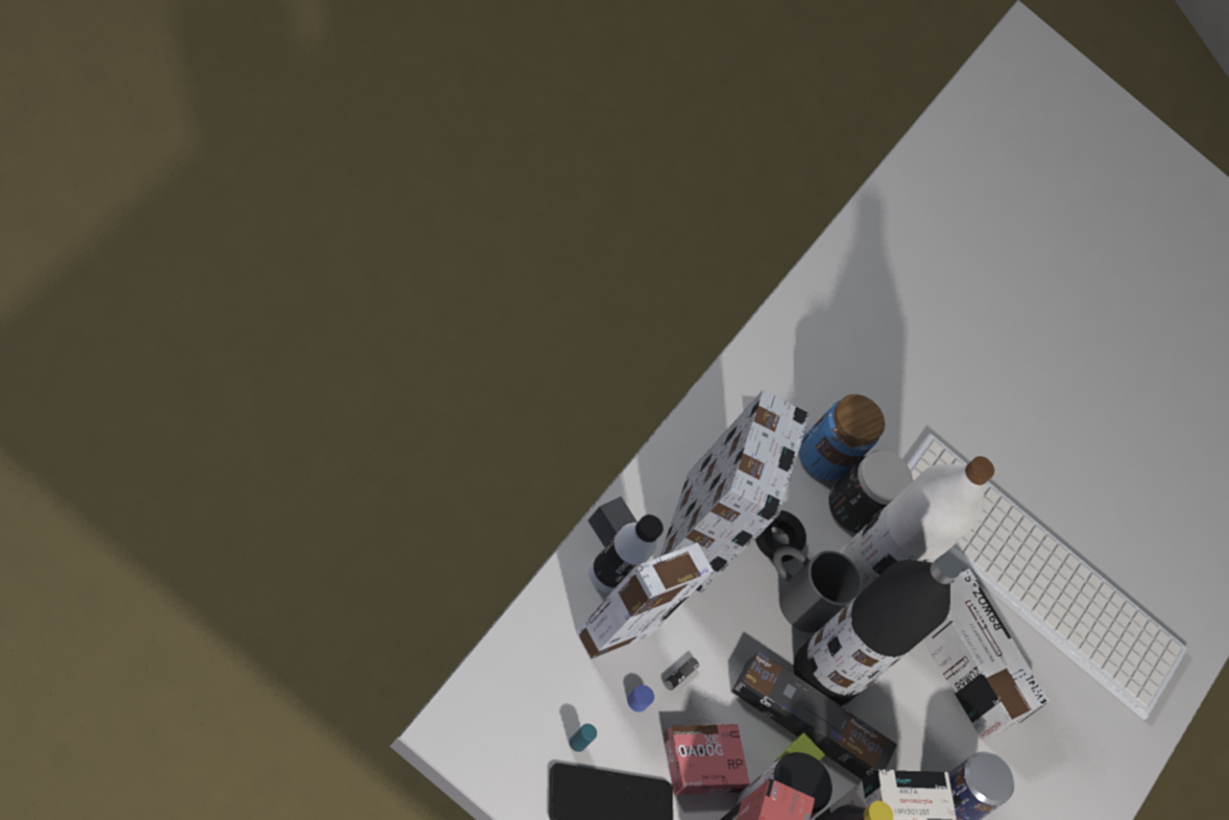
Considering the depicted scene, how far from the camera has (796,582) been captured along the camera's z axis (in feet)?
10.837

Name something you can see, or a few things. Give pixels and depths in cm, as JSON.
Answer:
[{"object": "box", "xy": [983, 662], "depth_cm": 332.8}, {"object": "keyboard", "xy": [1062, 595], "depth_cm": 349.4}]

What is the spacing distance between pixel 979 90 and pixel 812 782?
3.971 ft

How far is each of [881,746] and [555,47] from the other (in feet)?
6.331

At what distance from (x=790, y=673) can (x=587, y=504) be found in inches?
46.55

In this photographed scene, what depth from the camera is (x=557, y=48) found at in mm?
4828

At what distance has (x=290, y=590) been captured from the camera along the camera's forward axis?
4.118 m

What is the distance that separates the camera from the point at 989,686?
10.882 feet

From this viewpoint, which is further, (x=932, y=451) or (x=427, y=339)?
(x=427, y=339)

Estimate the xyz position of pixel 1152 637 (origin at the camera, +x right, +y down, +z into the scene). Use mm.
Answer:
(691, 292, 3522)

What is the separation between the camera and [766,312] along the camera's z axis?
354.8 cm

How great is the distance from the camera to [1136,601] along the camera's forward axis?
3559mm

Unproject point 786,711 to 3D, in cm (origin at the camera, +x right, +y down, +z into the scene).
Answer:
(20.3, 35.4, 323.0)

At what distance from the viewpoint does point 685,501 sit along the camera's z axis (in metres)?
3.314

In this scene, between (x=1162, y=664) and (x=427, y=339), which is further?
(x=427, y=339)

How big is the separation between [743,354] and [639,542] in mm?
428

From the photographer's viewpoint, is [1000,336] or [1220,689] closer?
[1000,336]

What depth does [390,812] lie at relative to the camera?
4.009 metres
